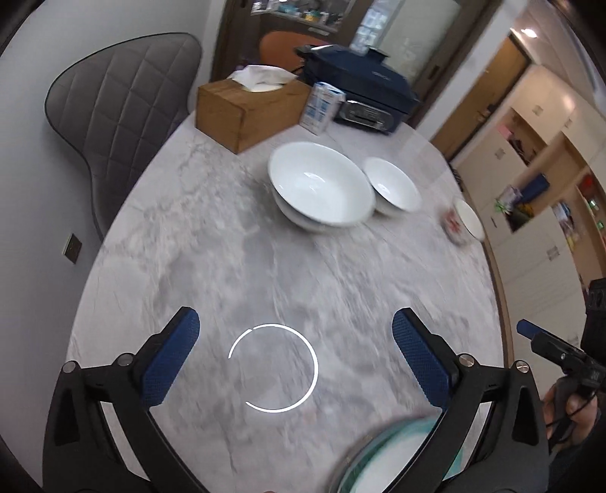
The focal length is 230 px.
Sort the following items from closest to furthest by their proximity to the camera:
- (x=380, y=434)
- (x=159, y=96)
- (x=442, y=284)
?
(x=380, y=434) < (x=442, y=284) < (x=159, y=96)

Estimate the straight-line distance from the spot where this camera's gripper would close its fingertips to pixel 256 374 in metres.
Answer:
0.17

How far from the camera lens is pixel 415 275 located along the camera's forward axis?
39.5 cm

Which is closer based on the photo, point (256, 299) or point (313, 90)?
point (256, 299)

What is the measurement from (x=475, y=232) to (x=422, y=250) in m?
0.18

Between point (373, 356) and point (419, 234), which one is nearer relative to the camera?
point (373, 356)

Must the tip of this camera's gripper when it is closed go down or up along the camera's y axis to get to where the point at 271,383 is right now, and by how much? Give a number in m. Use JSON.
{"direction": "down", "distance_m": 0.128}

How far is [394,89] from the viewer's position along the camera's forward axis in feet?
1.56

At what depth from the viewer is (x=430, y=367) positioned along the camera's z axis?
7.2cm

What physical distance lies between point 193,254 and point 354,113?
1.763 ft

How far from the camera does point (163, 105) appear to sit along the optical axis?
0.55 meters

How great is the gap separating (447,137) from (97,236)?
3.88 meters

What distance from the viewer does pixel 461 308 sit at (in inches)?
15.67

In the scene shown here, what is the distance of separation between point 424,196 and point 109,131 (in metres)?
0.88

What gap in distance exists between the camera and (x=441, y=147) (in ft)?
9.34

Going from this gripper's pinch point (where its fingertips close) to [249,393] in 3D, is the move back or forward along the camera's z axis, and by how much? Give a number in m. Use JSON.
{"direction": "forward", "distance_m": 0.093}

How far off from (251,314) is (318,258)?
0.13 meters

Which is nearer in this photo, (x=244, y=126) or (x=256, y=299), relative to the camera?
(x=256, y=299)

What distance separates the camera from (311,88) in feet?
1.48

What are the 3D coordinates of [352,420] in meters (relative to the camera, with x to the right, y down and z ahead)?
(0.073, 0.230, 0.237)

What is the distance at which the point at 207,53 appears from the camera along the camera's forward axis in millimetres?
1017

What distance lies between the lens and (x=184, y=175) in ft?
1.12

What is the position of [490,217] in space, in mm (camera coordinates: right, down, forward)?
(2532, -341, 2271)

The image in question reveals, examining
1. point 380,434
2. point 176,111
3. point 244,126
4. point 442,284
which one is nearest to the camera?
point 380,434

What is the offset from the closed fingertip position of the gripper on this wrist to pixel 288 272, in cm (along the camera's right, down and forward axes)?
(-1.0, 0.4, 18.9)

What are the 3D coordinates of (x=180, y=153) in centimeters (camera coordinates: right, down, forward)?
(-20.6, -16.1, 36.1)

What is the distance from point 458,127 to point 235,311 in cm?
373.4
